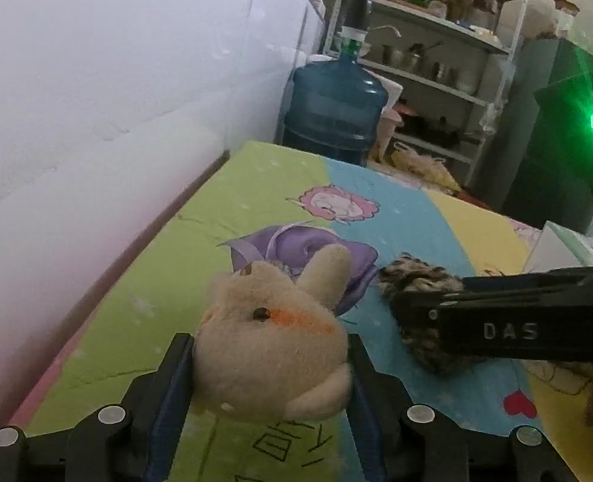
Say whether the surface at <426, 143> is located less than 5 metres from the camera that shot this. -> Yes
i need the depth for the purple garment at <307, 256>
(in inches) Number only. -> 5.4
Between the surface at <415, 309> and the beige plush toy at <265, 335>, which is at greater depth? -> surface at <415, 309>
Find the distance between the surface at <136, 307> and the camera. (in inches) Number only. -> 6.8
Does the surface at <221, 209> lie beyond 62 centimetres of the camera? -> No
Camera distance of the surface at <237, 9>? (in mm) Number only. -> 327
